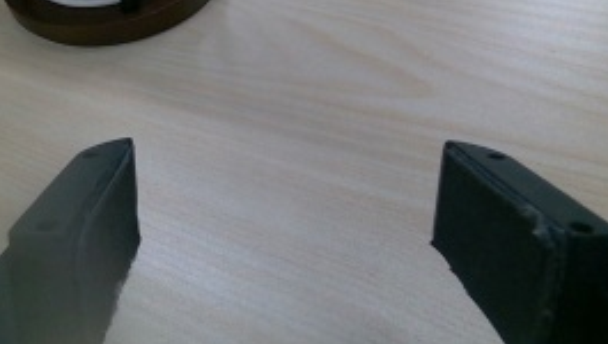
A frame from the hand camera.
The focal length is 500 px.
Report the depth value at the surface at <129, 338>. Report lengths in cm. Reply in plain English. The distance from the camera to the surface at <129, 338> is 13.8 cm.
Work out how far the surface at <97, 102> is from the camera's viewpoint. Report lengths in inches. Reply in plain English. The estimated depth of the surface at <97, 102> from the camera is 7.3 in.
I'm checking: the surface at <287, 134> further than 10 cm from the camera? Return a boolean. True
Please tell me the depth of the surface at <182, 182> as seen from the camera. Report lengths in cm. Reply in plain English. Along the camera's viewing axis, the surface at <182, 182> is 16.6 cm out.
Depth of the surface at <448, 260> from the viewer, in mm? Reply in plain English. The surface at <448, 260> sits 107 mm from the camera.
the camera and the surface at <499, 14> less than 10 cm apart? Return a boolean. False
